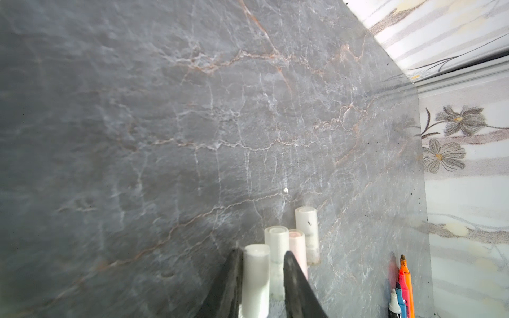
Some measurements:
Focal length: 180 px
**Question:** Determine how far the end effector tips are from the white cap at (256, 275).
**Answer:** 8 millimetres

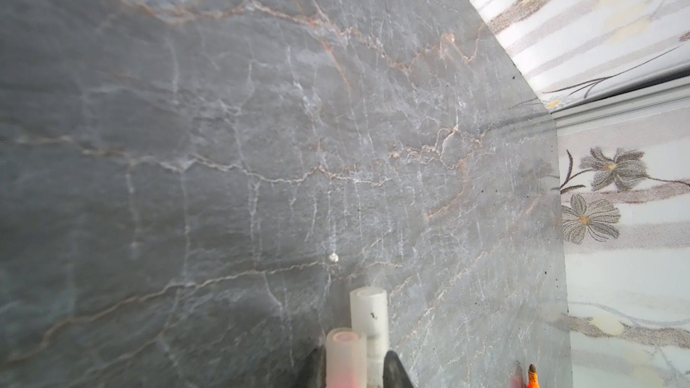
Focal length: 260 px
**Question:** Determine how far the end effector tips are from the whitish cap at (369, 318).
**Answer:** 17 millimetres

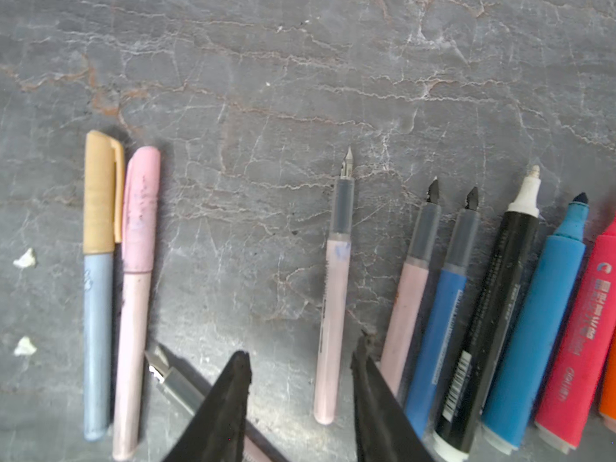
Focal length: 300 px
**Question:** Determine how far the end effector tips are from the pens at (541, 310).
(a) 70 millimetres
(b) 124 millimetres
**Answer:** (b)

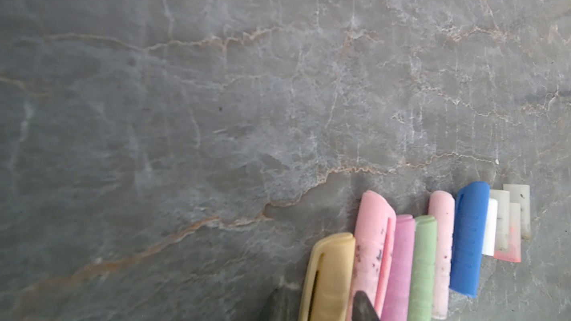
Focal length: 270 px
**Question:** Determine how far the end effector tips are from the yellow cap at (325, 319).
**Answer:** 10 millimetres

